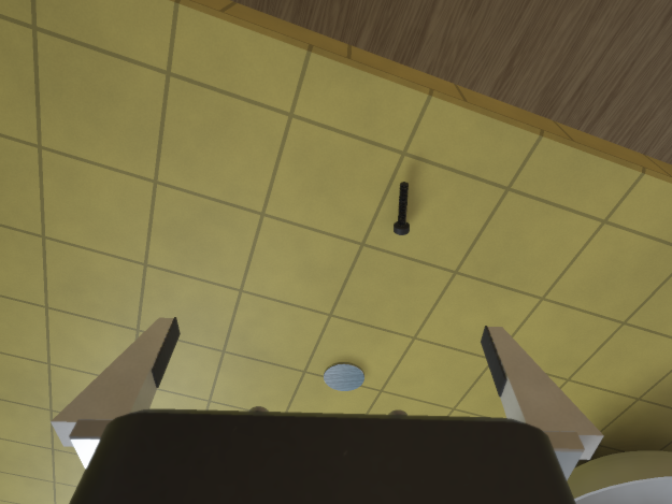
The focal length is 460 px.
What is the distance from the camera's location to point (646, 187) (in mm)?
205

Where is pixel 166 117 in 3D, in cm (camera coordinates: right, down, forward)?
(-7.2, -5.7, 19.4)

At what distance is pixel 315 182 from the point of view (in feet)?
0.687

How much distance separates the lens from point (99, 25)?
174 mm

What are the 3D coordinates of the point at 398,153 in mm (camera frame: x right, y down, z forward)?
(27, -43, 200)

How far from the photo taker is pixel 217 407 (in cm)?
30.9

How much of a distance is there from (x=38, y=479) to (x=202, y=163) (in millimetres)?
333

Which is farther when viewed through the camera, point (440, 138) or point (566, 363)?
point (566, 363)

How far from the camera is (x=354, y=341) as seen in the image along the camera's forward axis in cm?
26.8

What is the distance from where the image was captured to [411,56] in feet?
3.357

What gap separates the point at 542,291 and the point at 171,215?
192 mm

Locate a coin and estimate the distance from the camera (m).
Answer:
(344,376), 0.283 m

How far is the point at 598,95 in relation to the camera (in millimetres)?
1057

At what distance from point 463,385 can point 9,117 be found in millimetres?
276

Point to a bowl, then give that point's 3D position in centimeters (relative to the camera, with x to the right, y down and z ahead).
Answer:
[624, 474], at (17.3, 13.4, 27.7)

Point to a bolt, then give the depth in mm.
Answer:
(401, 221), 214 mm

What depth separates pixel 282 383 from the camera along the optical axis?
0.958ft

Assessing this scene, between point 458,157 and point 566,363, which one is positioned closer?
point 458,157

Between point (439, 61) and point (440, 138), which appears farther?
point (439, 61)

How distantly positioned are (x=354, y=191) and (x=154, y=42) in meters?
0.101
